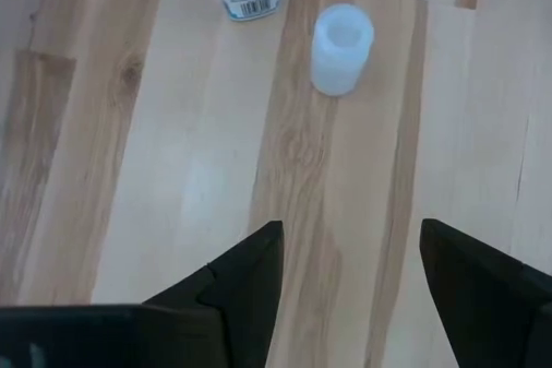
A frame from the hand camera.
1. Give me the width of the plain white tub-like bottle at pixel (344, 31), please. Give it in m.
~0.031 metres
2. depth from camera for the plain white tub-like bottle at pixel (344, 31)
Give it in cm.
~18.6 centimetres
